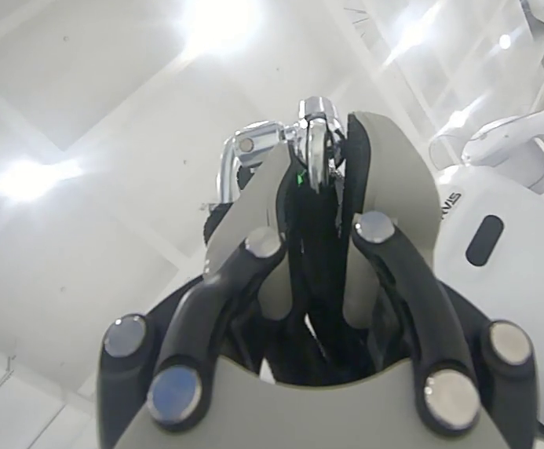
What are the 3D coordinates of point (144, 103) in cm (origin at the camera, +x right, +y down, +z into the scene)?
(-109.5, -104.3, 316.9)

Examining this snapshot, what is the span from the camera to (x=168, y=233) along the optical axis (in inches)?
143.40

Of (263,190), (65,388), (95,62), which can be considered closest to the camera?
(263,190)

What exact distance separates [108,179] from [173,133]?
0.670m

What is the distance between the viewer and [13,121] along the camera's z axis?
2.690 meters

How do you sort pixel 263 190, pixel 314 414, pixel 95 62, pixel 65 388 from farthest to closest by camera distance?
1. pixel 65 388
2. pixel 95 62
3. pixel 263 190
4. pixel 314 414

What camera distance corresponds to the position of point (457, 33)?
4462 millimetres

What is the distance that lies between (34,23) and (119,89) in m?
0.789

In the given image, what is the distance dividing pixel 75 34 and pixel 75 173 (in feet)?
3.647

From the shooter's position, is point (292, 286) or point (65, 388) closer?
point (292, 286)

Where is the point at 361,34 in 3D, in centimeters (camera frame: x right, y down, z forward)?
(104.9, -215.5, 385.9)

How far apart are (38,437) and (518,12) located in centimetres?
765.7

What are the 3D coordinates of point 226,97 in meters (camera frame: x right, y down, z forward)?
(-0.421, -1.219, 3.494)

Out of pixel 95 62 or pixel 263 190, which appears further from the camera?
pixel 95 62

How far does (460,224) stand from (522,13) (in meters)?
6.547

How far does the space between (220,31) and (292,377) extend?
3.664m

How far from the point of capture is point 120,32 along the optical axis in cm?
292.2

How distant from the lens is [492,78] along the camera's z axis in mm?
4929

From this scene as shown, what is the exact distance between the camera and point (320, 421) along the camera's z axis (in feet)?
0.207

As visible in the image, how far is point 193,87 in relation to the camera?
3.326 metres

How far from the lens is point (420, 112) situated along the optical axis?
177.91 inches

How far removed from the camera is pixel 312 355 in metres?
0.106

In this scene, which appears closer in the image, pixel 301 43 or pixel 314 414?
pixel 314 414
